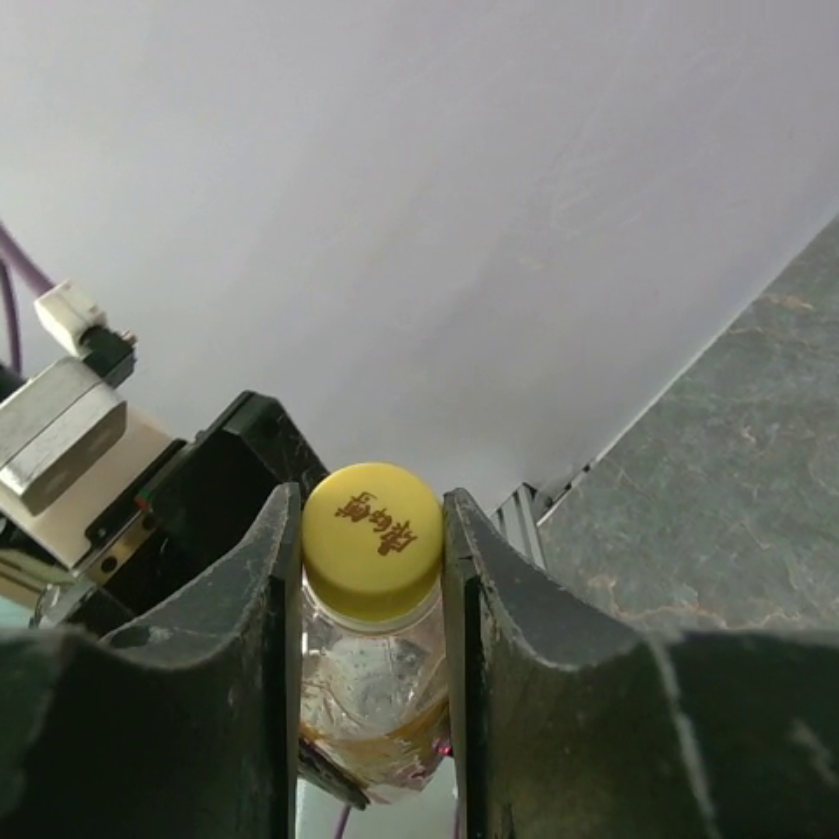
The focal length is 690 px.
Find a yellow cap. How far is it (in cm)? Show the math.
Pixel: (373, 525)
Edge pixels: (373, 464), (373, 621)
Size in the image = 621 - 464 = 157 px
Actual size: about 3.1 cm
Distance from the camera = focal length * actual size / size in the image = 690 * 3.1 / 157 = 13.6 cm
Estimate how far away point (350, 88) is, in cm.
60.6
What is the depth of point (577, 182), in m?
0.640
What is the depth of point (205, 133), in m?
0.629
